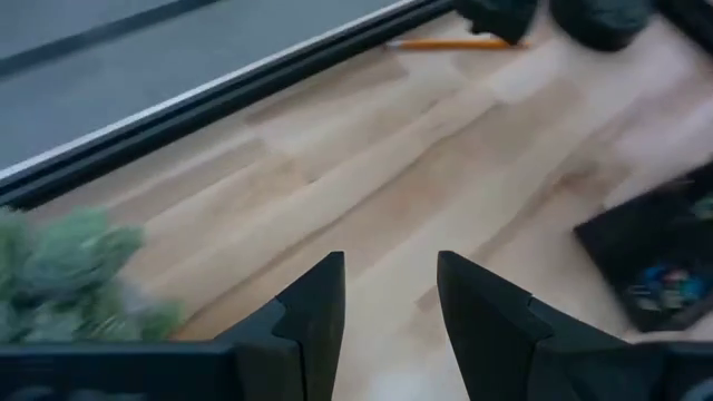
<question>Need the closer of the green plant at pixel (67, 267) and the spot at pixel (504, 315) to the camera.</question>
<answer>the spot at pixel (504, 315)</answer>
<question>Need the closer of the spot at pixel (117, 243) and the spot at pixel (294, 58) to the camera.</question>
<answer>the spot at pixel (117, 243)</answer>
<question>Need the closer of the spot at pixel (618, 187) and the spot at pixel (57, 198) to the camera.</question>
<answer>the spot at pixel (57, 198)</answer>
